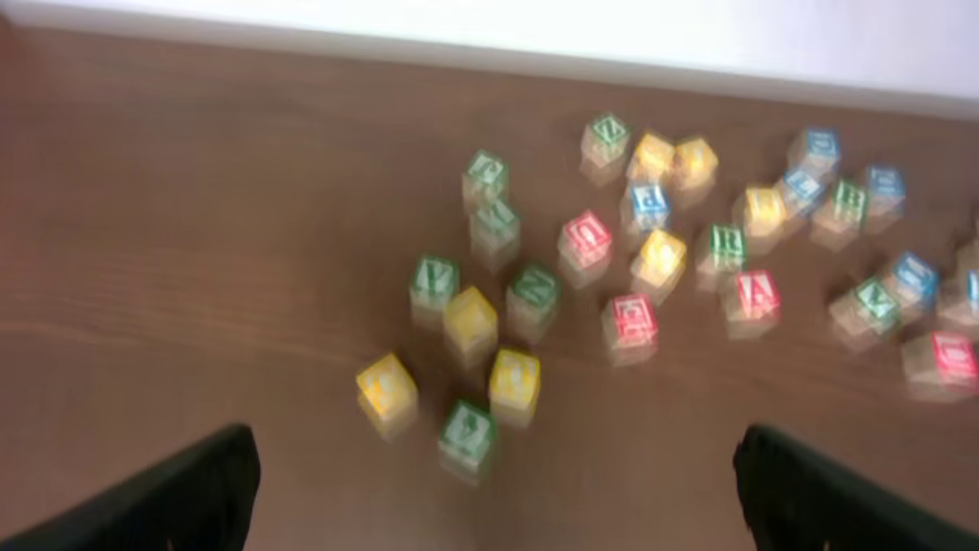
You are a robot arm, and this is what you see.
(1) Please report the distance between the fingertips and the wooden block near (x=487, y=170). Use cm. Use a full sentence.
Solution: The separation between the fingertips and the wooden block near (x=487, y=170) measures 34.1 cm.
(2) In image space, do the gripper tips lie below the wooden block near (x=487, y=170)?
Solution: Yes.
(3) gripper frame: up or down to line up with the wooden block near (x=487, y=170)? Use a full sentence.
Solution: For pointing at the wooden block near (x=487, y=170), the required vertical shift in the gripper's own frame is down.
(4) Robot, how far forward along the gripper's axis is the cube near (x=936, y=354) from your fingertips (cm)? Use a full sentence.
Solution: Along the gripper's pointing direction, the cube near (x=936, y=354) lies ahead of the fingertips by 23.5 cm.
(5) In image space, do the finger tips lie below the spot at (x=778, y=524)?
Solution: No.
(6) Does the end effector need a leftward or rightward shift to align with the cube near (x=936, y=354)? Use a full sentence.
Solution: To center on the cube near (x=936, y=354), the arm must translate right.
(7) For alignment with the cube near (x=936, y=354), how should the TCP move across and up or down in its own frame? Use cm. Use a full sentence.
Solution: In gripper coordinates, pointing the fingers straight at the cube near (x=936, y=354) calls for a shift of 33.2 cm right and 14.2 cm down.
